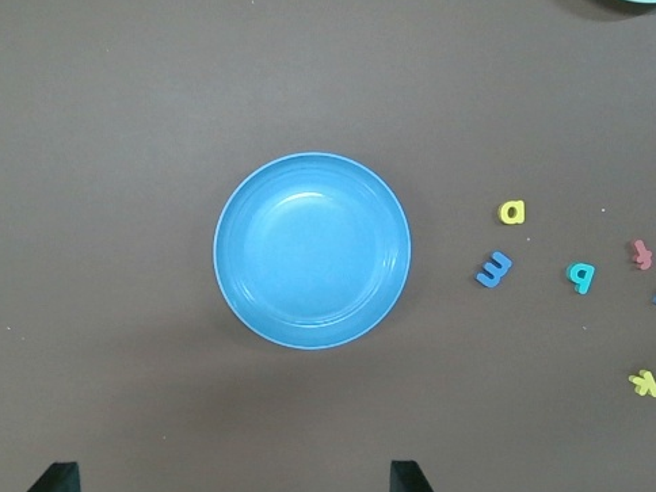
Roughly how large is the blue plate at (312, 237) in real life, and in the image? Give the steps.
True span ≈ 19.7 cm
Edges: (312, 152), (312, 349)
Span in the image = 349 - 152 = 197 px
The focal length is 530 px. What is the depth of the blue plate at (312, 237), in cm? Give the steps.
Distance = focal length · true span / span in the image = 530 · 19.7 / 197 = 53.0 cm
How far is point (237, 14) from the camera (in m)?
0.509
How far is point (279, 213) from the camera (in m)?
0.534
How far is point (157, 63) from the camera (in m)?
0.514
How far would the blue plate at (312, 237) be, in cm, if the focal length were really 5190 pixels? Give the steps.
Distance = focal length · true span / span in the image = 5190 · 19.7 / 197 = 519.0 cm
